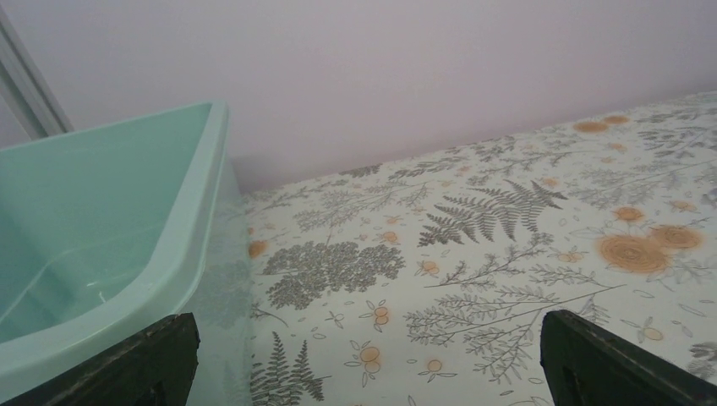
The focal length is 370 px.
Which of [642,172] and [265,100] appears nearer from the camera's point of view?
[642,172]

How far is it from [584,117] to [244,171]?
1.600ft

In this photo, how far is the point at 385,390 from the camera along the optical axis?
0.217m

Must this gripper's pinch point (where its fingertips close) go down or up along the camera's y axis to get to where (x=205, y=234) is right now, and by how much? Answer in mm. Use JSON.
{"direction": "up", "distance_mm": 22}

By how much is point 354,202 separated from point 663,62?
18.59 inches

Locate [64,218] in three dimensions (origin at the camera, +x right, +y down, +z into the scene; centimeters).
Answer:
(-26.4, 1.5, 32.4)

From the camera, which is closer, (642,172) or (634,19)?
(642,172)

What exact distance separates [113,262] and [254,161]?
0.201m

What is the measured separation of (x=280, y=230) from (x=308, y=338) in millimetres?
158

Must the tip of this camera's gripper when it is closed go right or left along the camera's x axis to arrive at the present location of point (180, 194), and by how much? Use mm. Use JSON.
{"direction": "left", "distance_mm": 78}

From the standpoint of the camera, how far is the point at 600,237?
0.297 metres

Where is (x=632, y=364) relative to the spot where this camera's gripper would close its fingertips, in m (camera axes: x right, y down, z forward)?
(0.046, -0.006, -0.031)

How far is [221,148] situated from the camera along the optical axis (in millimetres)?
225

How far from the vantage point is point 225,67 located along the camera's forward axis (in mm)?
423

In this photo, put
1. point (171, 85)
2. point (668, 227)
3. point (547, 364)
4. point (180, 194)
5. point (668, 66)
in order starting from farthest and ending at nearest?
point (668, 66), point (171, 85), point (668, 227), point (180, 194), point (547, 364)

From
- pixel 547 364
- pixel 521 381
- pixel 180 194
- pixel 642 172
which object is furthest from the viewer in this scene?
pixel 642 172

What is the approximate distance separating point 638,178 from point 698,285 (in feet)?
0.496

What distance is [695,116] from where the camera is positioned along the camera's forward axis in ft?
1.485

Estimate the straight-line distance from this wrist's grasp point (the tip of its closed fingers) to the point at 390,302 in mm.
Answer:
187

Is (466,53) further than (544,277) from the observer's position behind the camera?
Yes

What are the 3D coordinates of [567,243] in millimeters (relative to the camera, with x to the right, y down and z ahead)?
(171, 34, 298)

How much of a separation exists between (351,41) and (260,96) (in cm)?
12.7

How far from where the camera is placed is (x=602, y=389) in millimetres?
71

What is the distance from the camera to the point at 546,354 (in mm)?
93

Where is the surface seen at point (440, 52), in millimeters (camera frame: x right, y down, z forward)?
(99, -183, 449)

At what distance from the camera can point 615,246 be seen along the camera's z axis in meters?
0.285

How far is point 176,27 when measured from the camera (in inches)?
15.57
